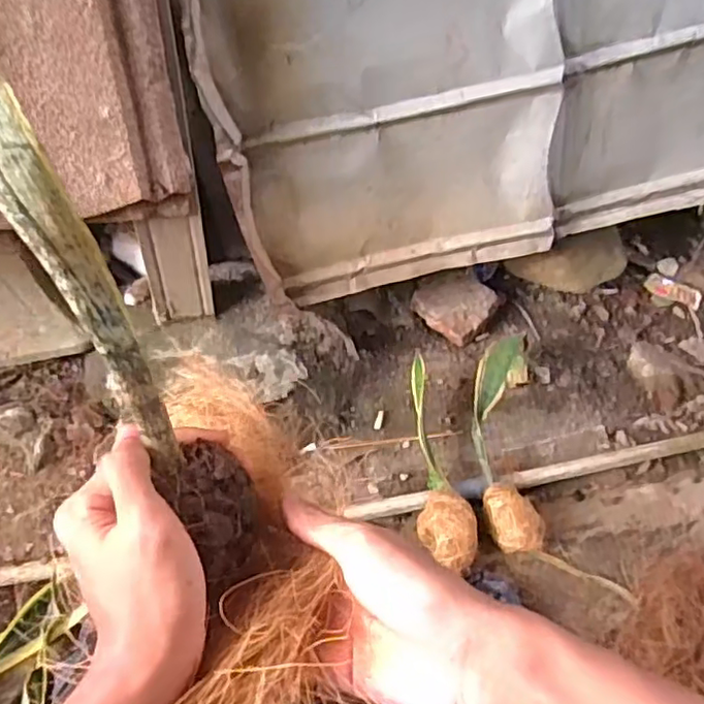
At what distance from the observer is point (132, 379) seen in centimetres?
28.0

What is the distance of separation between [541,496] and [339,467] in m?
0.28

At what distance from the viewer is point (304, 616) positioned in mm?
306

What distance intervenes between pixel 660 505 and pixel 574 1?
653 mm

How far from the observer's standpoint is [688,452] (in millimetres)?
941

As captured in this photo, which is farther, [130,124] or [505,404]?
[505,404]

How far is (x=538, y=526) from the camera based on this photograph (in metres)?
0.79

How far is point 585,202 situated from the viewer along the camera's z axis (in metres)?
0.96

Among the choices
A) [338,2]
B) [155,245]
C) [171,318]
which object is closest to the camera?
[338,2]

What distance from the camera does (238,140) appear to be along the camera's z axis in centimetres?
74.8

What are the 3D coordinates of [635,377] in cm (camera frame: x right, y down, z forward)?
(45.9, 4.1, 105.6)

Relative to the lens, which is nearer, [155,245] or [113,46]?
[113,46]

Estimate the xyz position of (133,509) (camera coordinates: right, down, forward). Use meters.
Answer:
(-0.091, 0.065, 0.271)

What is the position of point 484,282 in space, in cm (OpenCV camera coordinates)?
(22.6, -11.9, 111.2)

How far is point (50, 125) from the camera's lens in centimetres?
60.1

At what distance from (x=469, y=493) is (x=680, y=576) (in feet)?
0.87

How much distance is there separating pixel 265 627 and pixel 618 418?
0.83m

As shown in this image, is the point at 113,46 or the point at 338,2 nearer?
the point at 113,46

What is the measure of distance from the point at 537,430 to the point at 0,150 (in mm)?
842

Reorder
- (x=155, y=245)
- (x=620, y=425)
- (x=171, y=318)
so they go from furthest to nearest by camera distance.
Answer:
(x=620, y=425) → (x=171, y=318) → (x=155, y=245)

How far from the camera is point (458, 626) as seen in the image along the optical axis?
0.28m

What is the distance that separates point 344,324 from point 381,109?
1.175 feet

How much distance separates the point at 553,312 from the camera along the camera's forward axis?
112.9 centimetres
